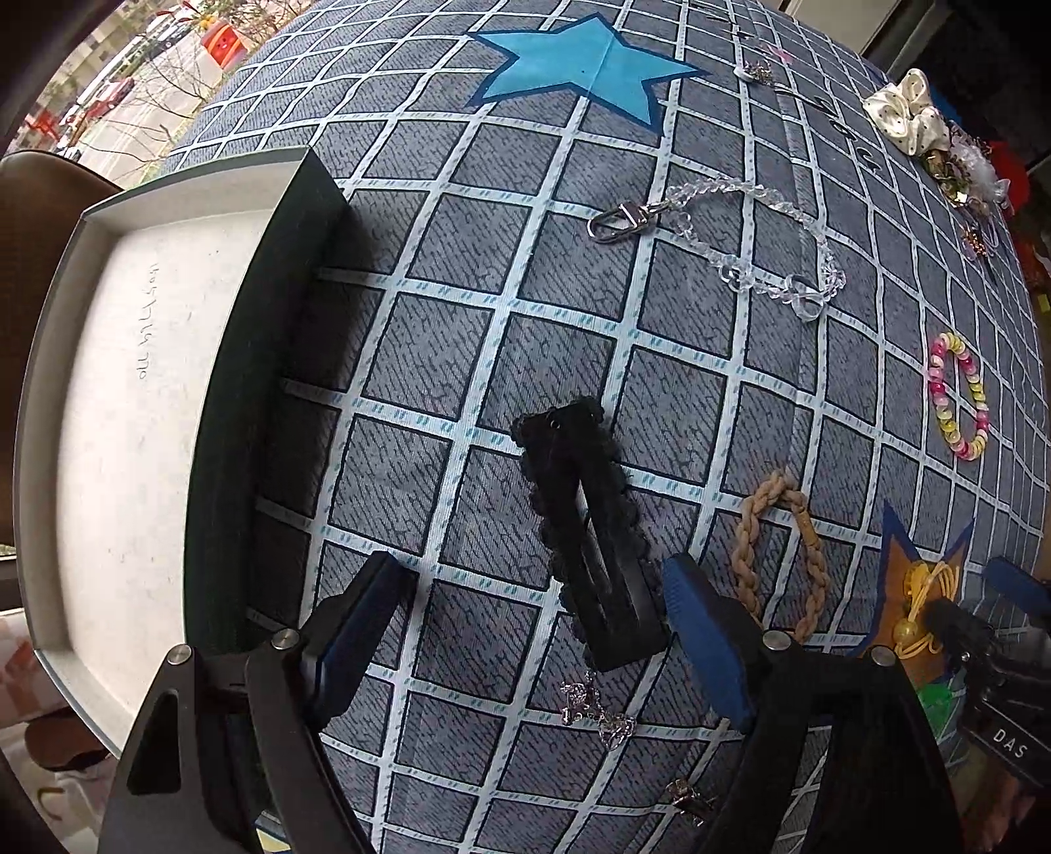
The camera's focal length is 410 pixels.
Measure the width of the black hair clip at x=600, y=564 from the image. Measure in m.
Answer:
Just about 0.027 m.
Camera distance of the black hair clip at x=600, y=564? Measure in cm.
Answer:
The black hair clip at x=600, y=564 sits about 11.5 cm away.
